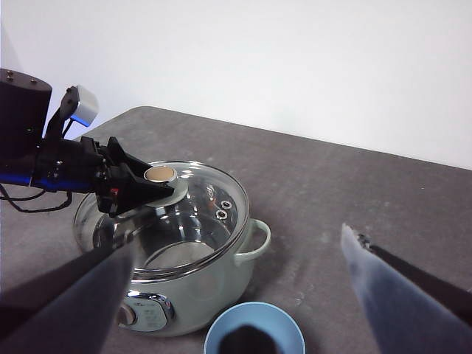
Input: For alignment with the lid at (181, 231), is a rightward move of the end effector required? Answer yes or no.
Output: no
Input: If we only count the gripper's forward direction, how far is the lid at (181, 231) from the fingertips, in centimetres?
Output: 37.1
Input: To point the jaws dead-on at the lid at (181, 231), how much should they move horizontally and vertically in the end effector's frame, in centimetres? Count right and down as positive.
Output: -10.1, 21.7
